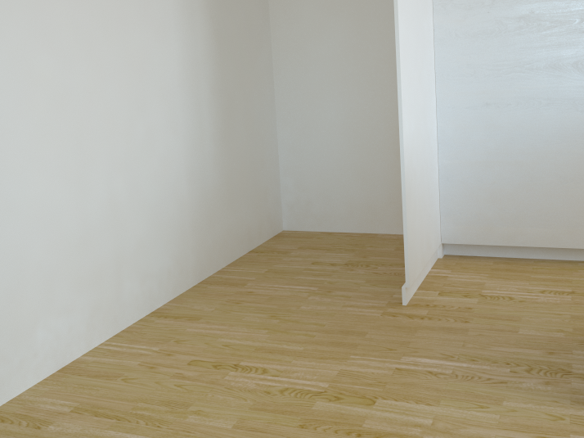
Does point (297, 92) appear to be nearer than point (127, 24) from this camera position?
No

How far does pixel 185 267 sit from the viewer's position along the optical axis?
14.5 feet

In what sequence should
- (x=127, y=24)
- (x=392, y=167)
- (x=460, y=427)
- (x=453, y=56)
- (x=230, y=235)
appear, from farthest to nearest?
(x=392, y=167), (x=230, y=235), (x=453, y=56), (x=127, y=24), (x=460, y=427)

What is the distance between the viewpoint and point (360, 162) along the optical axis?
552 cm

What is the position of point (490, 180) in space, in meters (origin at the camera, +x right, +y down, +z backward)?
(1.24, -0.24, -4.61)

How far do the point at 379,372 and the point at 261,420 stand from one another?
62cm

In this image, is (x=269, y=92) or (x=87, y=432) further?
(x=269, y=92)

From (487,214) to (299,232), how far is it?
1616 millimetres

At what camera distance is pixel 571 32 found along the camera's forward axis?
4.26 meters

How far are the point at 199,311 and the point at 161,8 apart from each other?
174 cm

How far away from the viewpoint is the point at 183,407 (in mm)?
2927

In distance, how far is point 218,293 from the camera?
434 centimetres

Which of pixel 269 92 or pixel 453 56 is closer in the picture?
pixel 453 56

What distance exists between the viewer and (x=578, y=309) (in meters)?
3.78

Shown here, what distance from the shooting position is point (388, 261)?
4.83 meters

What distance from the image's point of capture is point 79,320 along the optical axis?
3.47 meters

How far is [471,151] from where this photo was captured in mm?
4615

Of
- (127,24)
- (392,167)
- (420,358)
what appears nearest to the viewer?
(420,358)

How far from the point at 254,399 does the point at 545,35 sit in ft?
9.16

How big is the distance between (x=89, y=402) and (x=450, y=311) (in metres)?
1.87

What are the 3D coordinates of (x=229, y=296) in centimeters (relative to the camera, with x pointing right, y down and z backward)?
(-37, 45, -427)

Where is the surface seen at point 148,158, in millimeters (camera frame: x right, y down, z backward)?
(-800, -336, -3985)

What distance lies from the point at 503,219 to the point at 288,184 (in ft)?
5.87
